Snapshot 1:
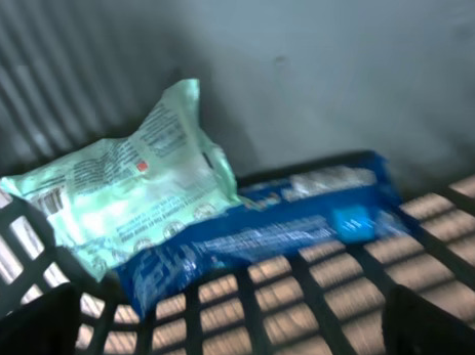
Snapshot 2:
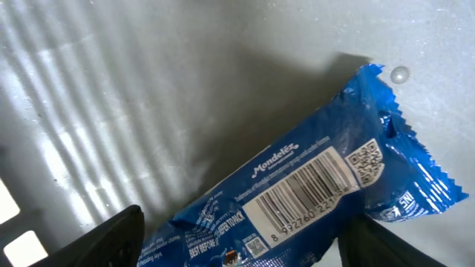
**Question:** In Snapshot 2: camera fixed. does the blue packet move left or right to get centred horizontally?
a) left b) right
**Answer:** a) left

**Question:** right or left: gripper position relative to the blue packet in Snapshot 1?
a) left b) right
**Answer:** a) left

